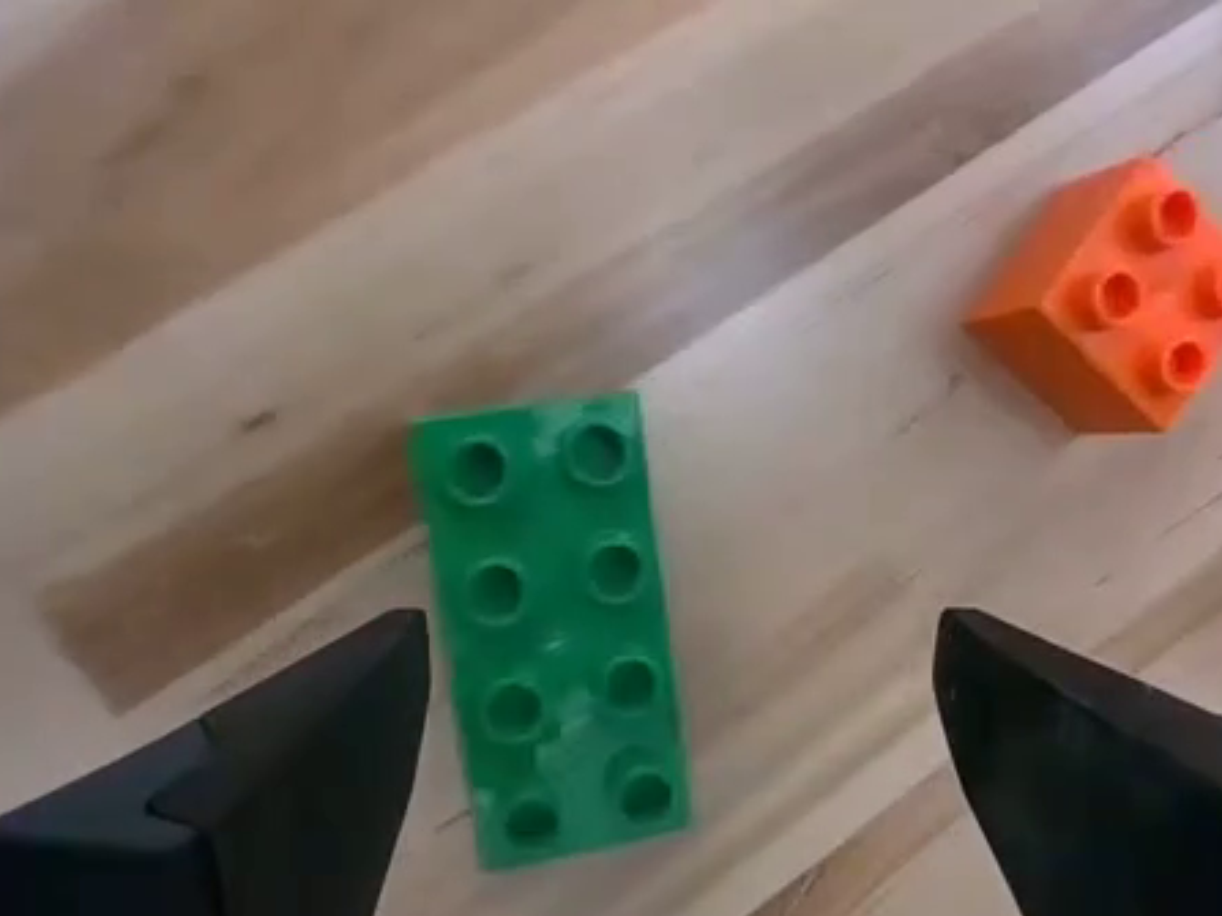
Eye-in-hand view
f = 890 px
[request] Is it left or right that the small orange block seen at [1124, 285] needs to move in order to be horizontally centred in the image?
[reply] left
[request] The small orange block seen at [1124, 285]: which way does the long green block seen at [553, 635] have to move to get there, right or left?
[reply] right
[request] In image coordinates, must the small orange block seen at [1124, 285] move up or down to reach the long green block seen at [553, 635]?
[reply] down
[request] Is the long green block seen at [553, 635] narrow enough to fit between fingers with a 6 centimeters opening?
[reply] yes
